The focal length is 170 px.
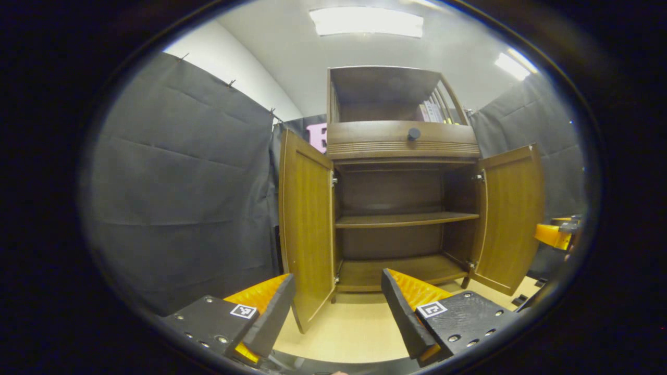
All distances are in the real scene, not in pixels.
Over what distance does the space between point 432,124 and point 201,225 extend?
4.570ft

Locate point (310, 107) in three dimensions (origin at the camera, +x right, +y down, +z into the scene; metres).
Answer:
(-0.514, -2.162, 3.378)

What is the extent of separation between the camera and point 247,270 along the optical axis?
107.7 cm

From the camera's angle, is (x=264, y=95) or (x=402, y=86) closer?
(x=402, y=86)

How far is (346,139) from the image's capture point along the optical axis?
602 mm

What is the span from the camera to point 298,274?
340 mm

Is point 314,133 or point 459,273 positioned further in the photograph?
point 314,133

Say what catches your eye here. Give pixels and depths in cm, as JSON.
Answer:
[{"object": "shoe cabinet", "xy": [401, 151], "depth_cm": 57.1}]

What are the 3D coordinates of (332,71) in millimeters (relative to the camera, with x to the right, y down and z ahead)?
(-3, -787, 740)

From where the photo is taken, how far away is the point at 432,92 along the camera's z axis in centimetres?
78.4

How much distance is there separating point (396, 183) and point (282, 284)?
2.827 feet

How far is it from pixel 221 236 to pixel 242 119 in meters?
1.12

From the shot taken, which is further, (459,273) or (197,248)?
(197,248)

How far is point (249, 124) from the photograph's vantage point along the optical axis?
1.32 metres

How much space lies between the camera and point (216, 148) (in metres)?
0.96

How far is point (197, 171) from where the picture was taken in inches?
31.73

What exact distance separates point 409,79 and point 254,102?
1.45 metres

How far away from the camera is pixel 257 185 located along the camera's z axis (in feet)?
4.57
